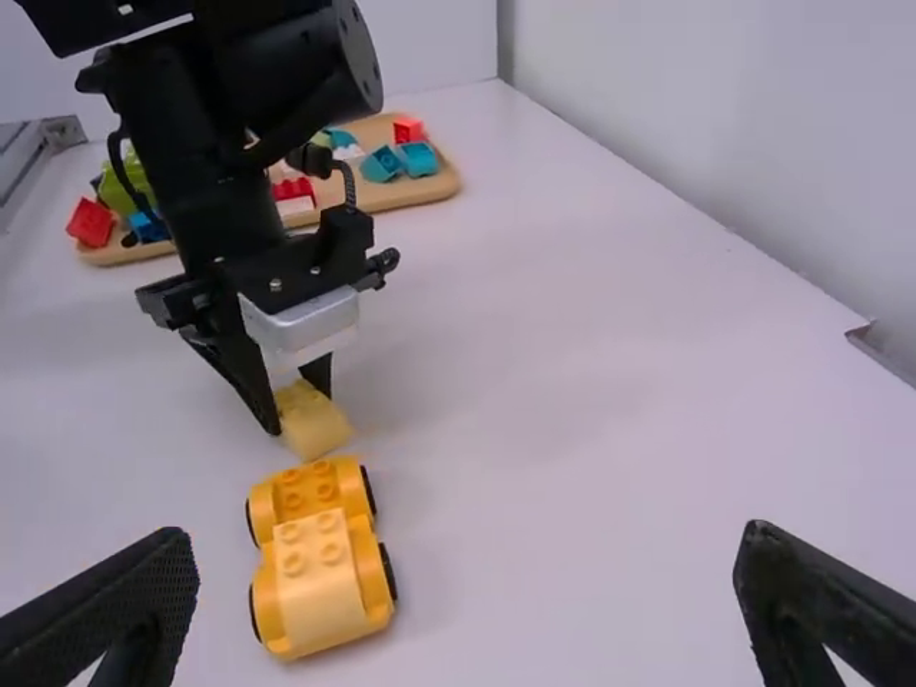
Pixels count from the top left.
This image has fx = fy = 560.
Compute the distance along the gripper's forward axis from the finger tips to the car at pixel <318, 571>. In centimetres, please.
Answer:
9.7 centimetres
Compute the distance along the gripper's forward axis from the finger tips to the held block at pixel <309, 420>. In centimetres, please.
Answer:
20.6 centimetres
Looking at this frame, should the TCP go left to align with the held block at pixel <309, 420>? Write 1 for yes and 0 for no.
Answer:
1
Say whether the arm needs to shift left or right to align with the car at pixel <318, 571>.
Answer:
left
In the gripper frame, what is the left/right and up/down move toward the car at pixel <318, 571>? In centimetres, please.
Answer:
left: 5.9 centimetres, then down: 11.0 centimetres
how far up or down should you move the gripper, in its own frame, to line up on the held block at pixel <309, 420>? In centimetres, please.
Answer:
down: 10.7 centimetres
